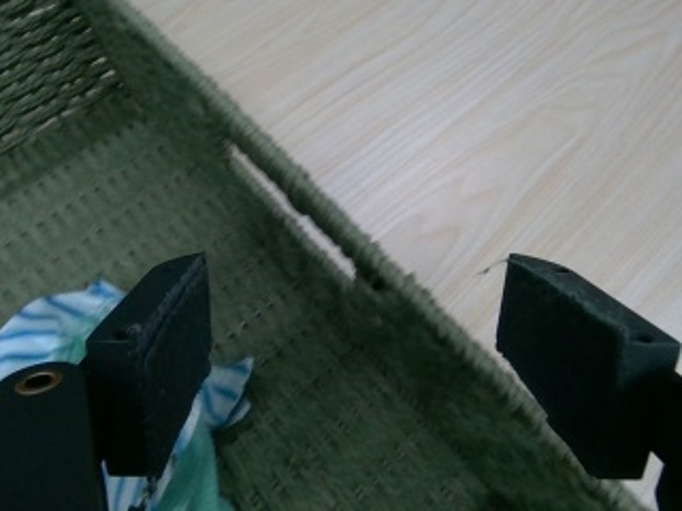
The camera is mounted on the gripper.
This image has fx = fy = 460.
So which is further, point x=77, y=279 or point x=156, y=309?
point x=77, y=279

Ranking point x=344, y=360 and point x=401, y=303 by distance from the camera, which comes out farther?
point x=344, y=360

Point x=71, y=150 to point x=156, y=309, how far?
263 mm

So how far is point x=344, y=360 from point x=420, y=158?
140 mm

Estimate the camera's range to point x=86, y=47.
269 mm

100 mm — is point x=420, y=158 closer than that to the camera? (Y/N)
N

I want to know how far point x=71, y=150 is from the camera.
284 mm

